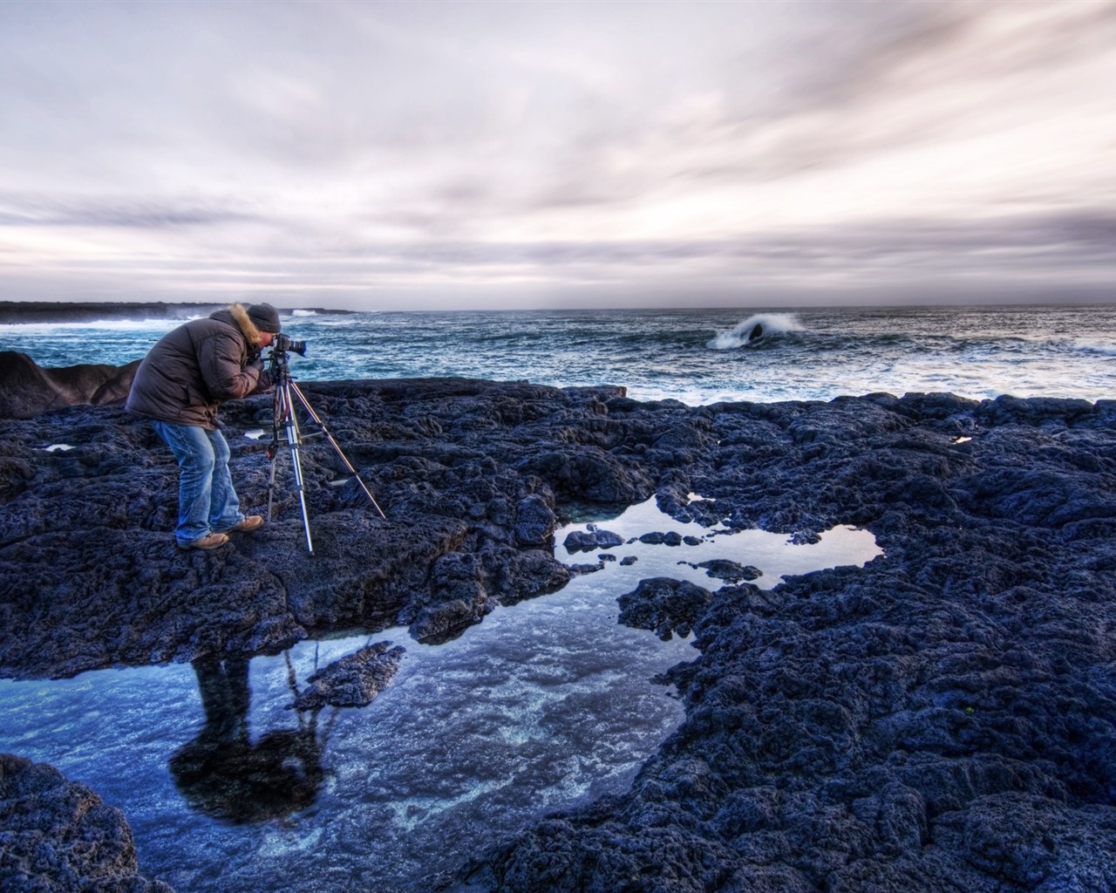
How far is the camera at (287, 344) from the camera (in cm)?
525.0
